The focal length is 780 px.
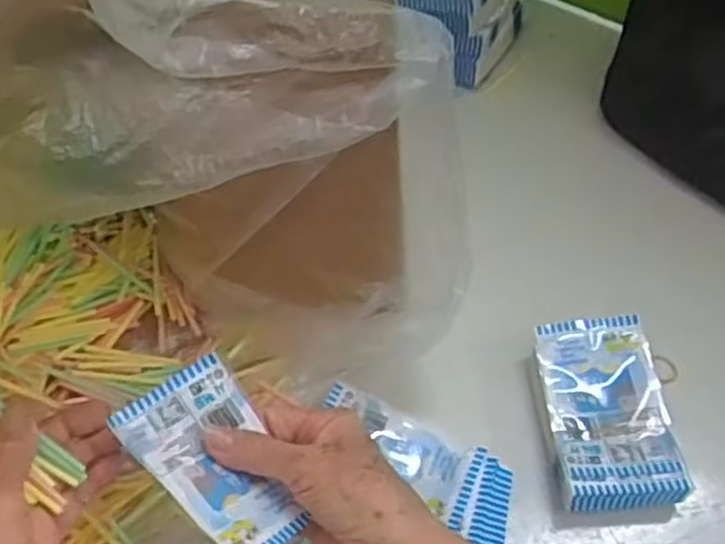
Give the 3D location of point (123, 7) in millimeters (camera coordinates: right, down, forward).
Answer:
(-81, -89, 263)

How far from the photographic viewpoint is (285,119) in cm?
34.3

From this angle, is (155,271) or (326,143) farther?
(155,271)

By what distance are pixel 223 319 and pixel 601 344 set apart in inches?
9.70

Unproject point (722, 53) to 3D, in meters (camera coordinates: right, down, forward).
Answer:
(0.250, -0.152, 0.554)

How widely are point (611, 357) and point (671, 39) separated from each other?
24.9 centimetres

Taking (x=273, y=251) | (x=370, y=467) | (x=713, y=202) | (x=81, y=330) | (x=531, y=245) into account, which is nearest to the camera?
(x=370, y=467)

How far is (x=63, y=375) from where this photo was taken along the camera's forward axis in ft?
1.64

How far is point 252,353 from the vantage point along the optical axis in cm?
53.1

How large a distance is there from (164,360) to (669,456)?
321 mm

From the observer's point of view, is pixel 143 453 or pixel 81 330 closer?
pixel 143 453

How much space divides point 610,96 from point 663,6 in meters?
0.09

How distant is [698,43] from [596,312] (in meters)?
0.29

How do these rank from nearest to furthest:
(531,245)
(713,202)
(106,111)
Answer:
(106,111), (713,202), (531,245)

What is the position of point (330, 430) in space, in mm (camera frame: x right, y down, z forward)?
(-17, 83, 407)

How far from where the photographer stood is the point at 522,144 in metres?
0.73

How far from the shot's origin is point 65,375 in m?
0.50

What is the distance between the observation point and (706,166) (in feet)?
1.95

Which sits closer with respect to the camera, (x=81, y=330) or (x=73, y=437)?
(x=73, y=437)

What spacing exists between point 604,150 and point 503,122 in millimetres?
109

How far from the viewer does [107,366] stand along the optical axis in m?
0.51

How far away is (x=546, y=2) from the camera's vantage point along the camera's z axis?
0.69 metres

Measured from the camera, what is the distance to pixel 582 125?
2.223 feet
